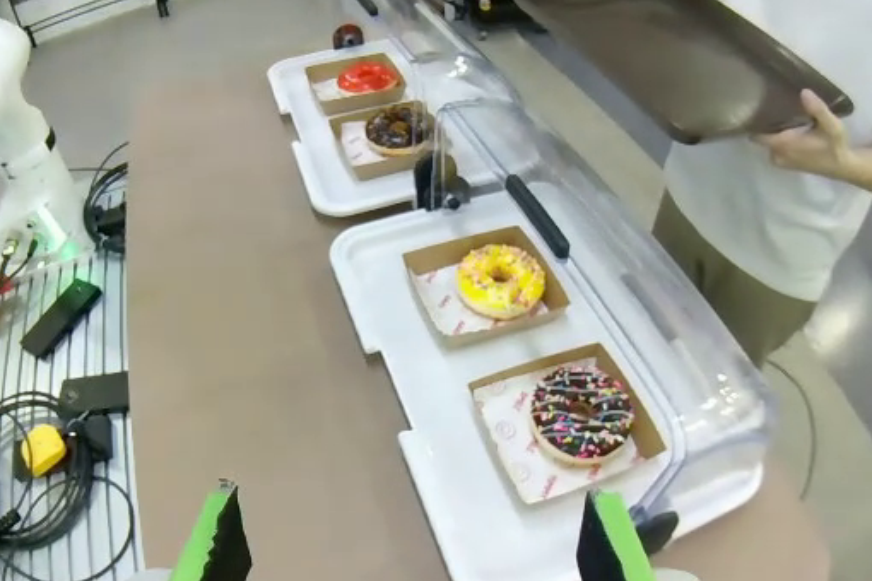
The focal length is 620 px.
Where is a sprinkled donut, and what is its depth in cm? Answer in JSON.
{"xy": [582, 410], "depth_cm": 52.6}
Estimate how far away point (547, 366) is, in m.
0.573
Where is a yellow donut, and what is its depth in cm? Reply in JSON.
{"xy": [503, 279], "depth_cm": 65.3}
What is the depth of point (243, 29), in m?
3.092
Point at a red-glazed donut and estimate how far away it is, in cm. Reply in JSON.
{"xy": [366, 77], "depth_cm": 93.4}
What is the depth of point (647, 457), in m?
0.522
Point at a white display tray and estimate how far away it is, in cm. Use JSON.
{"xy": [506, 551], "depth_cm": 48.6}
